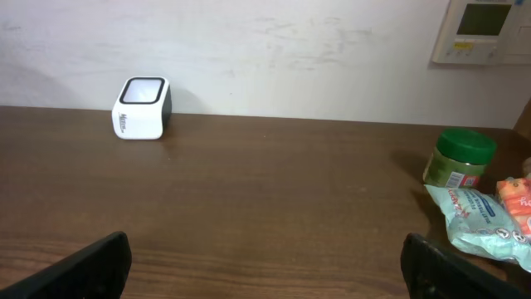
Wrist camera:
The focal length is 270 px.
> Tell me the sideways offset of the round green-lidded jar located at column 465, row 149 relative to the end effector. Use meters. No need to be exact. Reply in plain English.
Laterally, the round green-lidded jar located at column 465, row 149 lies away from the gripper tips by 0.26m to the right.
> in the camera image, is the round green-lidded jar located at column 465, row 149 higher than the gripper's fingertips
Yes.
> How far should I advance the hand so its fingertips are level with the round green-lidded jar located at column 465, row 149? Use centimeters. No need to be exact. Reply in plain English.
The round green-lidded jar located at column 465, row 149 lies ahead of the gripper tips, along the gripper axis, by 25cm.
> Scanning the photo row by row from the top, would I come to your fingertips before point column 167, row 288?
Yes.
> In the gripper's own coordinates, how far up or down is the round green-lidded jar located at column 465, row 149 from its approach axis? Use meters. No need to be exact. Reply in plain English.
The TCP, moving up or down in the gripper frame to center on the round green-lidded jar located at column 465, row 149, needs to go 0.07m down.
